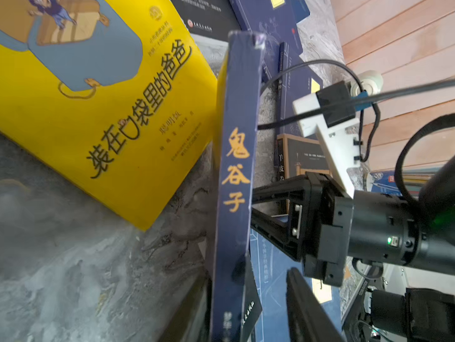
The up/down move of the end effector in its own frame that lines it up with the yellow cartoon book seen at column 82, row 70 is 0.074 m up.
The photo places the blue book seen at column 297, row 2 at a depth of 0.370 m.
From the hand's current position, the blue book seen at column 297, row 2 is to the right.
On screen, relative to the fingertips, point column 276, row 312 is lower.
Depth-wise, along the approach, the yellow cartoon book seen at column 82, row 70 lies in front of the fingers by 0.086 m.
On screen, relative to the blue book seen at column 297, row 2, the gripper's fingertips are lower.
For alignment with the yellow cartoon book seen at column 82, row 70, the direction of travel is left.
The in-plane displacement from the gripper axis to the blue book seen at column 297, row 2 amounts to 0.085 m right and 0.149 m up.
